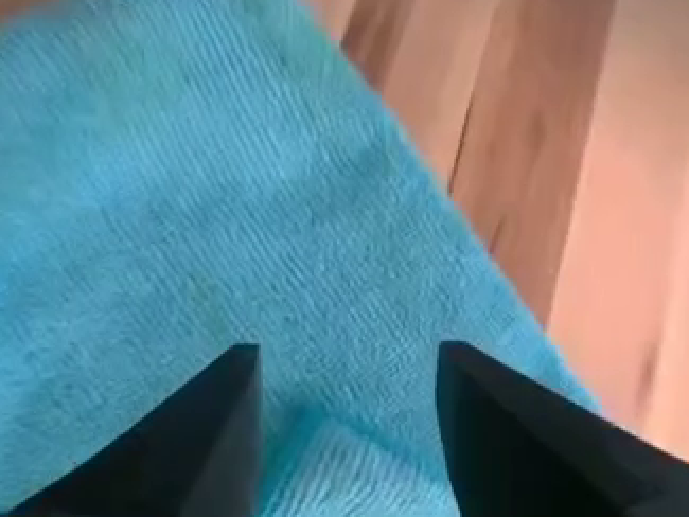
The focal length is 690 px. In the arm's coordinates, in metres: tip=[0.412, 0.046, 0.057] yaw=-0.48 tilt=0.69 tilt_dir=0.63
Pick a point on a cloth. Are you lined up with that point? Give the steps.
Cloth: pixel (132, 195)
Spot straight below the gripper: (243, 387)
Error right in the picture ≈ -0.030 m
Error up in the picture ≈ 0.044 m
Picture right, in the arm's axes = (cos(yaw), sin(yaw)) = (cos(-0.48), sin(-0.48)) = (0.887, -0.462)
Picture up, in the arm's axes = (-sin(yaw), cos(yaw)) = (0.462, 0.887)
Move = error right × picture right + error up × picture up = -0.030 × (0.887, -0.462) + 0.044 × (0.462, 0.887) = (-0.006, 0.053) m
New position = tip + move = (0.412, 0.046) + (-0.006, 0.053) = (0.406, 0.099) m
Distance to move = √((-0.006)² + 0.053²) = 0.053 m
Lined up (within 0.02 m)? 0.053 ≥ 0.02, so no
